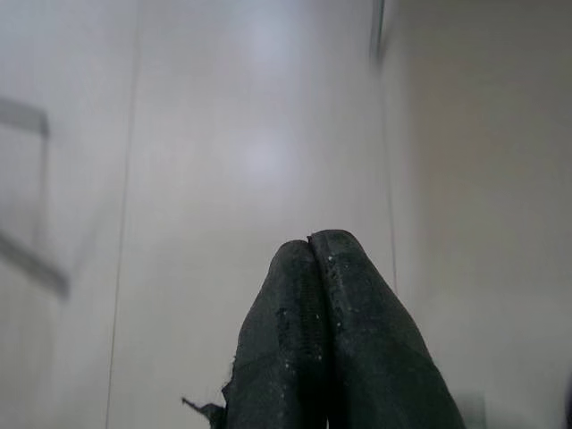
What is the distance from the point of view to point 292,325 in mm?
61

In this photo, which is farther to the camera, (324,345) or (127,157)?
(127,157)

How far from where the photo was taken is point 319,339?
61 millimetres

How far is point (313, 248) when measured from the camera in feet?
0.283

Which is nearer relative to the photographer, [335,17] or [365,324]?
[365,324]

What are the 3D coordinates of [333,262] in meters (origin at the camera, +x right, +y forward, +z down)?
(0.009, 0.076, 0.010)

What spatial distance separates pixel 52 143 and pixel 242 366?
1018mm

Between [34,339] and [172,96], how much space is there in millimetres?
641

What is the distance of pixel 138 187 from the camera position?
820mm

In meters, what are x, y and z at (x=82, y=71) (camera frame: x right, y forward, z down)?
(-0.517, 0.895, -0.353)

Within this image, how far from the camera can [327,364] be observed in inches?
2.38

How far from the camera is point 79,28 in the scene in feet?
3.025

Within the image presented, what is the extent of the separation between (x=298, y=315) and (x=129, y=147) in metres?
0.879

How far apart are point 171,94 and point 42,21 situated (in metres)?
0.454

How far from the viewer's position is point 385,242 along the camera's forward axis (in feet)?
2.279

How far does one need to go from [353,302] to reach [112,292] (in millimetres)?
848

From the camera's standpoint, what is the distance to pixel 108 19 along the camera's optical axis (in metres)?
0.904

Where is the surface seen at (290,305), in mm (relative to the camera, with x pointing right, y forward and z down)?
(0, 65, 16)

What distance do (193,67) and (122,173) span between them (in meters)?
0.295

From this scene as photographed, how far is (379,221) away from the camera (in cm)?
71.0

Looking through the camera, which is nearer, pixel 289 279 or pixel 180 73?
pixel 289 279
